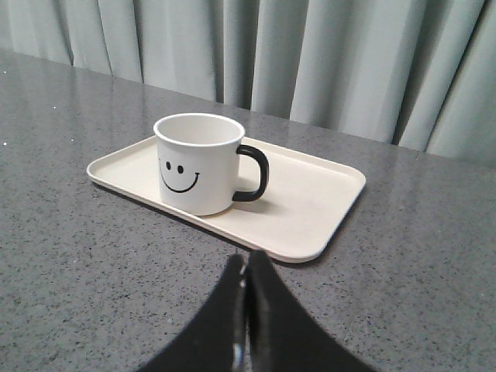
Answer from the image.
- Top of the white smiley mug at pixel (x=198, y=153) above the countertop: 9 cm
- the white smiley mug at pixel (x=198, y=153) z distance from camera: 36 cm
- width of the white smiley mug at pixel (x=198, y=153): 11 cm
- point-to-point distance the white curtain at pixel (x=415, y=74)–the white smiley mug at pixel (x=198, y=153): 44 cm
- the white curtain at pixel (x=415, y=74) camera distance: 62 cm
